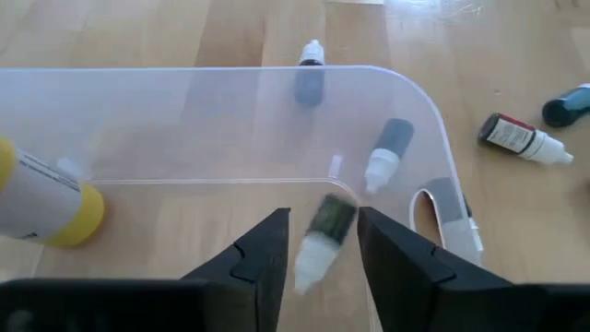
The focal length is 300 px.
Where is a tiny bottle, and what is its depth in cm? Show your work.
Position in the image: (504, 132)
Endpoints: (521, 157), (533, 126)
Size in pixels = √((533 - 521)² + (157 - 126)²) = 33 px
Physical size ≈ 1.9 cm
Distance from the camera = focal length · physical size / size in pixels = 300 · 1.9 / 33 = 17.3 cm
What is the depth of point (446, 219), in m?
0.152
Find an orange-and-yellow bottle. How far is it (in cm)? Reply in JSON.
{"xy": [52, 206], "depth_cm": 13.1}
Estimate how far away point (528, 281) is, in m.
0.152
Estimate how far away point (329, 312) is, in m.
0.147
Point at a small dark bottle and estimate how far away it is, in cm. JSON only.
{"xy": [564, 109], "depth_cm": 17.9}
